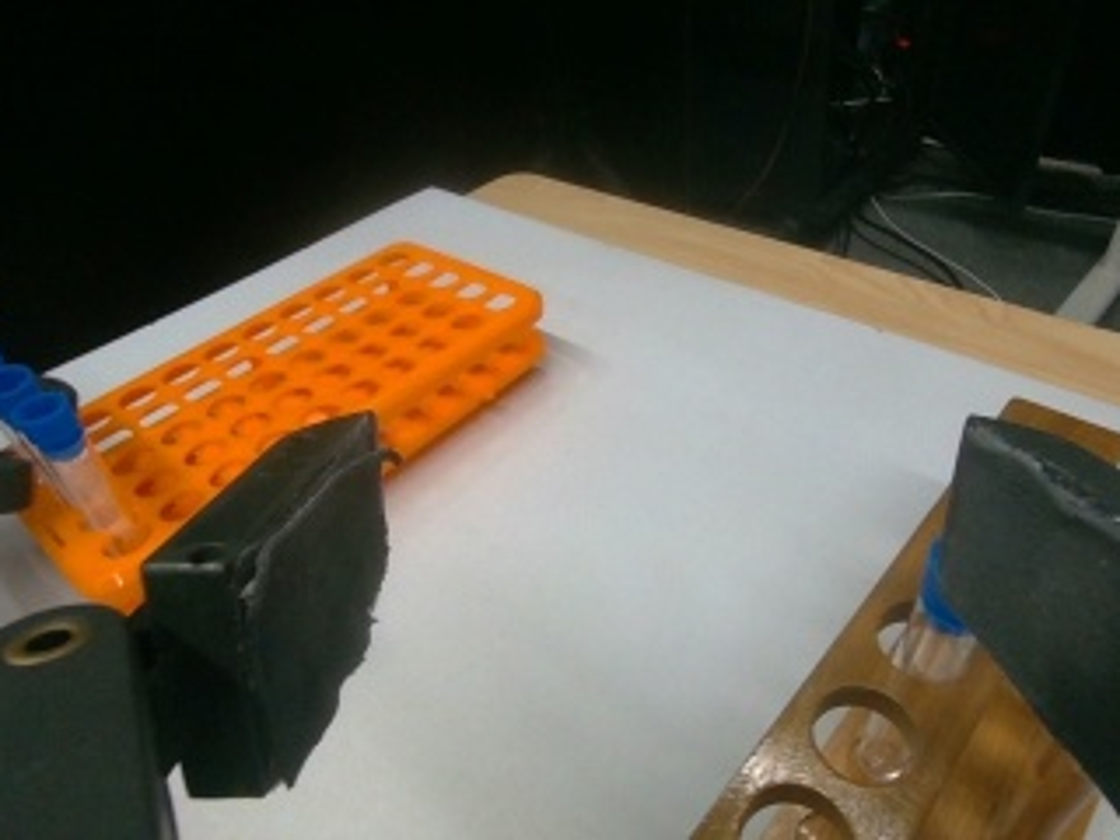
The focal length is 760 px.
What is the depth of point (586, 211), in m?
0.625
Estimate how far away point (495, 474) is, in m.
0.368
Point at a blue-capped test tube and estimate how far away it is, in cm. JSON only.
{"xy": [43, 418], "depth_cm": 24.4}
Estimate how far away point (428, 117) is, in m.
1.417
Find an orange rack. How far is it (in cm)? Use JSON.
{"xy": [404, 341], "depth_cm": 37.8}
